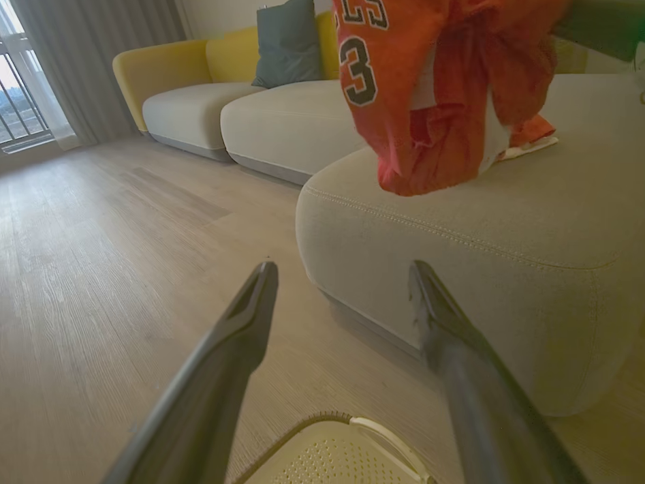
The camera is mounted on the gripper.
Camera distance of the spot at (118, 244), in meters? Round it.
approximately 1.32 m
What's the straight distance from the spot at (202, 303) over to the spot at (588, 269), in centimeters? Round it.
approximately 87 cm
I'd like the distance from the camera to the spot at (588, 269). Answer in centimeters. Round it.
approximately 34 cm
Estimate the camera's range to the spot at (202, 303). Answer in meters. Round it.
approximately 0.94 m
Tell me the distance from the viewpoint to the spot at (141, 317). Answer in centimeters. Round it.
approximately 93 cm
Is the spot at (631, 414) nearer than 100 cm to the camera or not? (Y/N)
Y
